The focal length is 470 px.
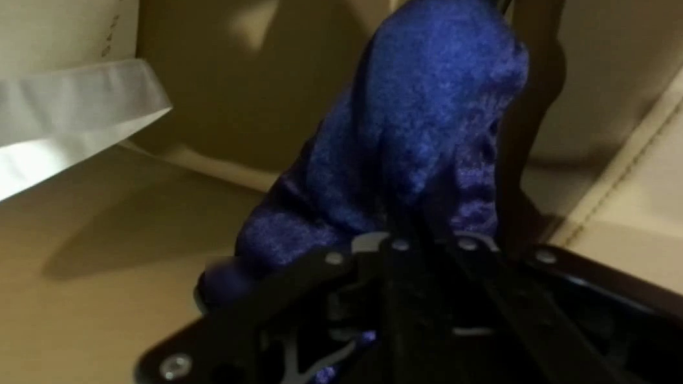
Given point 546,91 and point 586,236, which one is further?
point 546,91

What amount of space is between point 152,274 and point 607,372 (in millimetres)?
422

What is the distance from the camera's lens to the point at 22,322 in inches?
14.76

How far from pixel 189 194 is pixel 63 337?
18.7cm

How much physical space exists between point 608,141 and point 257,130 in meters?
0.323

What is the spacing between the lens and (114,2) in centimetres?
31.9

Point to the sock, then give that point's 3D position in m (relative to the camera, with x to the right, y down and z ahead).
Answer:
[437,89], at (0.030, -0.032, 0.150)

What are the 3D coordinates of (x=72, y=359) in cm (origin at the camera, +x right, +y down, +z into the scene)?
(-21.0, 13.1, 36.7)

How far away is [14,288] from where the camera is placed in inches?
15.45

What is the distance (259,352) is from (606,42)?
0.193 metres

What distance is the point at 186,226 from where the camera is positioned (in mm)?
483

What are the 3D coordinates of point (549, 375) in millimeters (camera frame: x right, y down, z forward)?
(33, 29, 78)

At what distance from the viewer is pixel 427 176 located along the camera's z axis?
154mm

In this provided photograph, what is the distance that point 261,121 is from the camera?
442 mm

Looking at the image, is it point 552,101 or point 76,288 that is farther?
point 76,288

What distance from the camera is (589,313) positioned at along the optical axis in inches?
4.58

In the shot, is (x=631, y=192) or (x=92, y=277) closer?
(x=631, y=192)

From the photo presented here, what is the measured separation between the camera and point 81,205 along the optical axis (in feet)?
1.535
